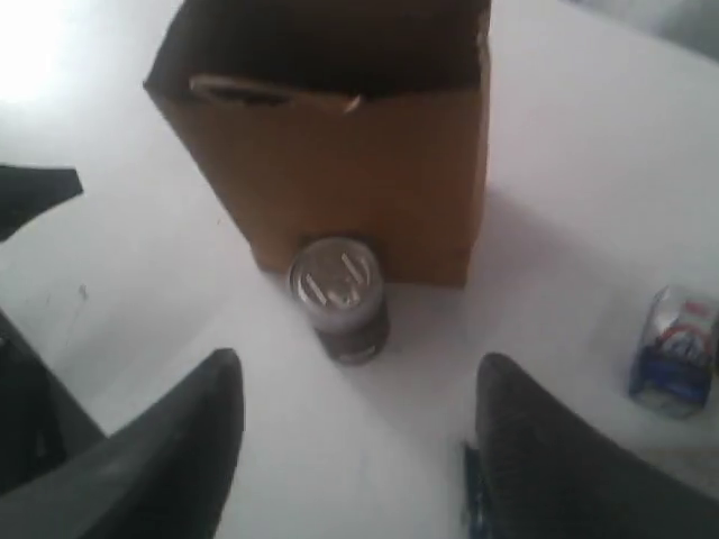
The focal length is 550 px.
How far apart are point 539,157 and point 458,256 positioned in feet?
0.676

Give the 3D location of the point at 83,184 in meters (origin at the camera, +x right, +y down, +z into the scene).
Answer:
(-0.320, -0.071, 0.651)

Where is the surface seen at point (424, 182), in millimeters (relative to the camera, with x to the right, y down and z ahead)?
(44, -42, 370)

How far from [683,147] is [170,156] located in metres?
0.572

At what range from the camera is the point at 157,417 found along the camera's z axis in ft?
0.285

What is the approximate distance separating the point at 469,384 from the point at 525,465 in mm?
409

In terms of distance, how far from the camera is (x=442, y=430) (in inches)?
18.49

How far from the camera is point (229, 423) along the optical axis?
0.111 meters

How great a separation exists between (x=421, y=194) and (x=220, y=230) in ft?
0.948

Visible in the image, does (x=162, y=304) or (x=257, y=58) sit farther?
(x=162, y=304)

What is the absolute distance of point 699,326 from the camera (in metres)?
0.444

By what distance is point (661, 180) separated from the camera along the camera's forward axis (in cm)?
57.6

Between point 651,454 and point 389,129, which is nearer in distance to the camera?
point 389,129

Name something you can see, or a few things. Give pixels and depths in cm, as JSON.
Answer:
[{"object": "can", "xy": [339, 294], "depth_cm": 41.1}]

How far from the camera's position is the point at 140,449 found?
78mm

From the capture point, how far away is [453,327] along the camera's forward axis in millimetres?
516

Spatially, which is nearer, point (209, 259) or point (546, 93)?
point (209, 259)

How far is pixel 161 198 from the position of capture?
2.064ft
